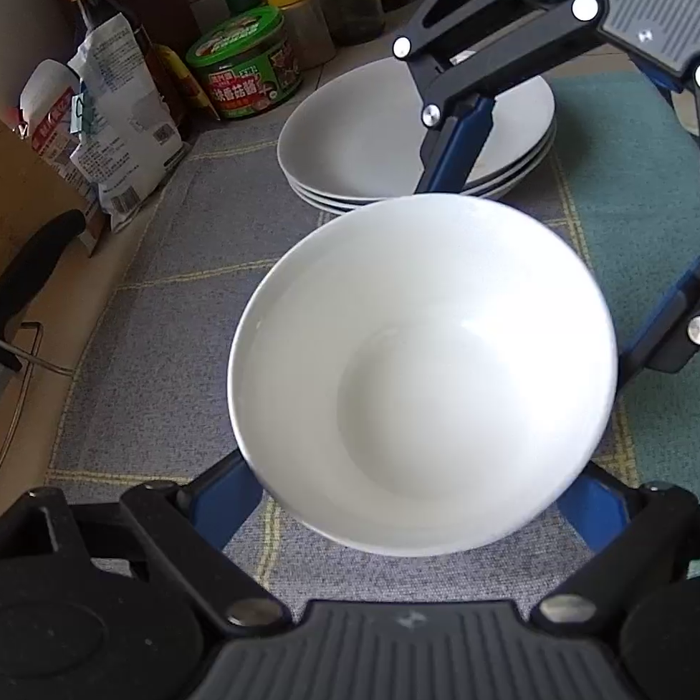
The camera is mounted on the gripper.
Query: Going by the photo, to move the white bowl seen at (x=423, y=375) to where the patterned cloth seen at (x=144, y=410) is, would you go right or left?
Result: Left.
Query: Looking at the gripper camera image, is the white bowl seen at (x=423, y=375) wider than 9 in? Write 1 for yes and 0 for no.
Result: 0
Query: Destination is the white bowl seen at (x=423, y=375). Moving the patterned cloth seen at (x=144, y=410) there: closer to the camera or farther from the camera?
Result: Closer.
